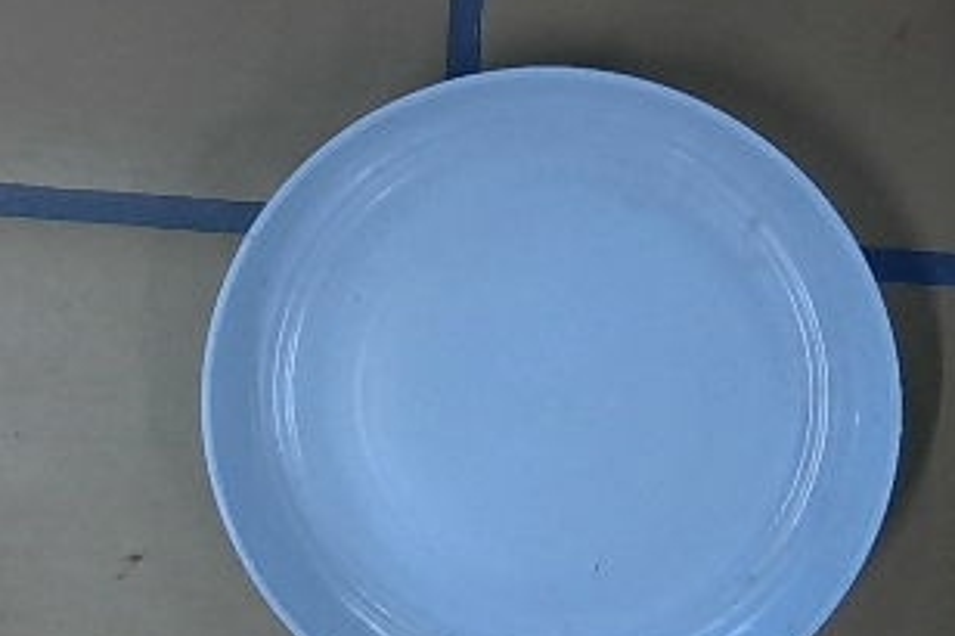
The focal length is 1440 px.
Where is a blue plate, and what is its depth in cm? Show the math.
Position in the image: (550, 376)
Edge pixels: (206, 406), (897, 406)
Apparent size = 897 - 206 = 691 px
Real size ≈ 20.1 cm
Depth = focal length × real size / apparent size = 1440 × 20.1 / 691 = 41.9 cm
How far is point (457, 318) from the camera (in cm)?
43.2
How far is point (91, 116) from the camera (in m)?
0.433
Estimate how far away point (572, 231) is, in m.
0.426
